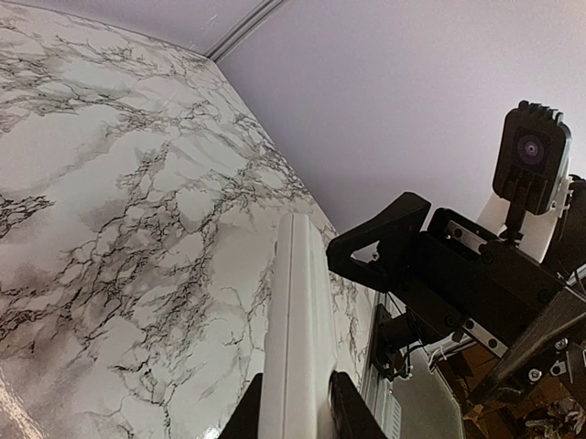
Operator: Check which of the spot at (120,400) and the spot at (491,65) is farther from the camera.
Robot: spot at (491,65)
Operator: Which sits closer to the camera, the spot at (507,385) or the spot at (130,230), in this frame?
Robot: spot at (507,385)
Operator: Give me the depth of the spot at (269,136). Use cm.
Robot: 74.0
